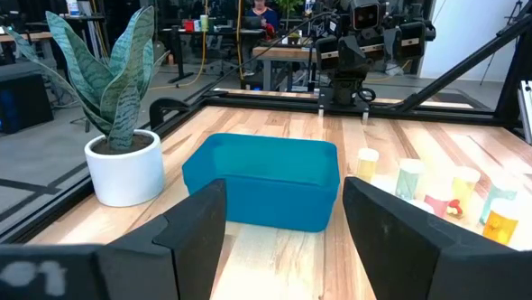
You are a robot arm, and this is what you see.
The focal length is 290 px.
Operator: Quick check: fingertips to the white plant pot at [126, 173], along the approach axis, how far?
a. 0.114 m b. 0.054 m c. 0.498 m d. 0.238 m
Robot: d
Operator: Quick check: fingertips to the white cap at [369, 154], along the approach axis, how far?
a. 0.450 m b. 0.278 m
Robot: b
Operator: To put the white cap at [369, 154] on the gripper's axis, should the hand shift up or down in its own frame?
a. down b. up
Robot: a
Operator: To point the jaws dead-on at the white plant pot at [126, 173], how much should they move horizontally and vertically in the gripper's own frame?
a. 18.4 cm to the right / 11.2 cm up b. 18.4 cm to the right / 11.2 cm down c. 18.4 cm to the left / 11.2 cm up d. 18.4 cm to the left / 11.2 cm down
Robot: d
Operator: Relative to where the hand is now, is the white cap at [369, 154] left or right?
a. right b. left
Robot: a
